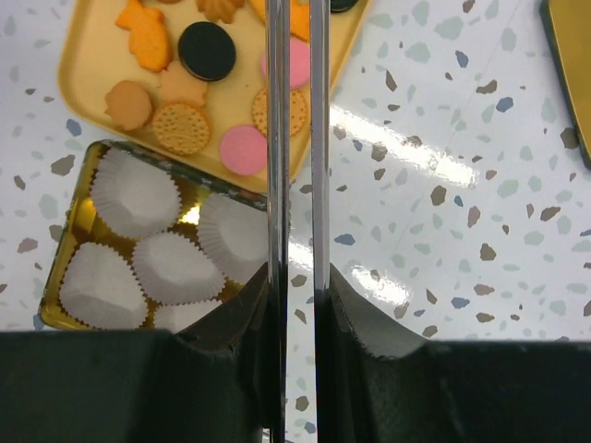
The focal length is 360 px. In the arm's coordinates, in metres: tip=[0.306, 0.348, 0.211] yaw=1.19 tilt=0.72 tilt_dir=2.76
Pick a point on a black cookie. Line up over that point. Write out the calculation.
Black cookie: at (206, 46)
Going straight down, the gripper lands at: (301, 214)
Offset right in the image ≈ -0.077 m
Offset up in the image ≈ 0.141 m
Image right, in the arm's axes = (cos(yaw), sin(yaw)) = (cos(1.19), sin(1.19)) = (0.372, 0.928)
Image up, in the arm's axes = (-sin(yaw), cos(yaw)) = (-0.928, 0.372)
Move = offset right × image right + offset up × image up = -0.077 × (0.372, 0.928) + 0.141 × (-0.928, 0.372) = (-0.159, -0.019) m
Goal = tip + move = (0.306, 0.348) + (-0.159, -0.019) = (0.147, 0.329) m
Length of the move = √((-0.159)² + (-0.019)²) = 0.160 m
Lined up to begin with (within 0.02 m)? 0.160 ≥ 0.02, so no
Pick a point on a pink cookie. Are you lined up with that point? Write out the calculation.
Pink cookie: at (243, 145)
Going straight down, the gripper lands at: (301, 214)
Offset right in the image ≈ -0.051 m
Offset up in the image ≈ 0.063 m
Image right, in the arm's axes = (cos(yaw), sin(yaw)) = (cos(1.19), sin(1.19)) = (0.372, 0.928)
Image up, in the arm's axes = (-sin(yaw), cos(yaw)) = (-0.928, 0.372)
Move = offset right × image right + offset up × image up = -0.051 × (0.372, 0.928) + 0.063 × (-0.928, 0.372) = (-0.077, -0.024) m
Goal = tip + move = (0.306, 0.348) + (-0.077, -0.024) = (0.229, 0.324) m
Length of the move = √((-0.077)² + (-0.024)²) = 0.081 m
Lined up (within 0.02 m)? 0.081 ≥ 0.02, so no
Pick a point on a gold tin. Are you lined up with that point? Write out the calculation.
Gold tin: at (83, 226)
Going straight down, the gripper lands at: (301, 214)
Offset right in the image ≈ -0.193 m
Offset up in the image ≈ -0.008 m
Image right, in the arm's axes = (cos(yaw), sin(yaw)) = (cos(1.19), sin(1.19)) = (0.372, 0.928)
Image up, in the arm's axes = (-sin(yaw), cos(yaw)) = (-0.928, 0.372)
Move = offset right × image right + offset up × image up = -0.193 × (0.372, 0.928) + (-0.008) × (-0.928, 0.372) = (-0.064, -0.182) m
Goal = tip + move = (0.306, 0.348) + (-0.064, -0.182) = (0.242, 0.166) m
Length of the move = √((-0.064)² + (-0.182)²) = 0.193 m
Lined up (within 0.02 m)? 0.193 ≥ 0.02, so no
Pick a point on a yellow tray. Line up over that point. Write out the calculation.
Yellow tray: at (97, 60)
Going straight down, the gripper lands at: (301, 214)
Offset right in the image ≈ -0.176 m
Offset up in the image ≈ 0.134 m
Image right, in the arm's axes = (cos(yaw), sin(yaw)) = (cos(1.19), sin(1.19)) = (0.372, 0.928)
Image up, in the arm's axes = (-sin(yaw), cos(yaw)) = (-0.928, 0.372)
Move = offset right × image right + offset up × image up = -0.176 × (0.372, 0.928) + 0.134 × (-0.928, 0.372) = (-0.190, -0.113) m
Goal = tip + move = (0.306, 0.348) + (-0.190, -0.113) = (0.116, 0.235) m
Length of the move = √((-0.190)² + (-0.113)²) = 0.221 m
Lined up to begin with (within 0.02 m)? 0.221 ≥ 0.02, so no
